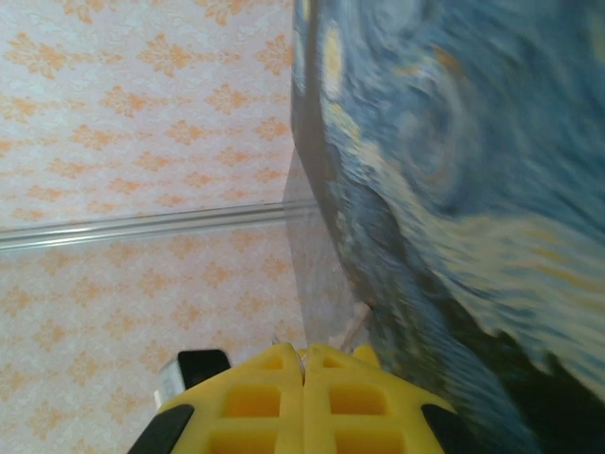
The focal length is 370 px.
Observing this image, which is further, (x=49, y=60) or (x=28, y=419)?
(x=28, y=419)

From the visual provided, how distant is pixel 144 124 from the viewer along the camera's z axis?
494mm

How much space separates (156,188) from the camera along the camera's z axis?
66.3 centimetres

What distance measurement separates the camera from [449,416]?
0.198 ft

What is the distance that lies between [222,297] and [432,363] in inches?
27.91

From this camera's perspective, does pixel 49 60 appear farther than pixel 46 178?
No

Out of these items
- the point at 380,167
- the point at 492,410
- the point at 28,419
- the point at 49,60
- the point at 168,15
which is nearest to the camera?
the point at 492,410

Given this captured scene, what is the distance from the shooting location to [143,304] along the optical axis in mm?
723

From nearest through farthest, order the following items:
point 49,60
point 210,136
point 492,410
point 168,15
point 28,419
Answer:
point 492,410, point 168,15, point 49,60, point 210,136, point 28,419

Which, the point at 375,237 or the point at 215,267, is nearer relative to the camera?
the point at 375,237

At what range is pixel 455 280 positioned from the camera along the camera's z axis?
67 mm

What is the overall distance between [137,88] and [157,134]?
9.4 centimetres

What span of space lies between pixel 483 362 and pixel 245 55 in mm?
420

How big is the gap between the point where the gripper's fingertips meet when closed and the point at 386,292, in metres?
0.027

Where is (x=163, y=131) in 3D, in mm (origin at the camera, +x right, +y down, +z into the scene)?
(-201, -129, 516)

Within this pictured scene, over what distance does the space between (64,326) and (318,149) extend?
739mm

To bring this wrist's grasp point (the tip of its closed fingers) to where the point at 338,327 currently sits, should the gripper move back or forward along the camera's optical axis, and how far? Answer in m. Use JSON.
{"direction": "forward", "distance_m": 0.345}

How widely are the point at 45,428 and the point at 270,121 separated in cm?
64.3

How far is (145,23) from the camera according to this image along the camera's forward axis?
35.5cm

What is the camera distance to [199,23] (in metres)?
0.364

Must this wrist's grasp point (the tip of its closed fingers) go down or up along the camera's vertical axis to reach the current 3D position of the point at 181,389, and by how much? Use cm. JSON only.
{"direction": "down", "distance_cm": 6.4}

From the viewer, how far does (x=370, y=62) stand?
0.091 meters

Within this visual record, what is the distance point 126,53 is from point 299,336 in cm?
56.5

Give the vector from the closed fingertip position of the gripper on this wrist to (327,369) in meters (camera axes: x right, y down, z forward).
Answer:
(0.004, -0.005, -0.017)

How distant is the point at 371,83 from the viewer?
0.092 metres

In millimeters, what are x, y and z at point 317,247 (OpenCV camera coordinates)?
(15, 32, 503)

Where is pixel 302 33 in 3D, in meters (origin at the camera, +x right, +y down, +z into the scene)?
(-0.002, -0.078, 0.151)
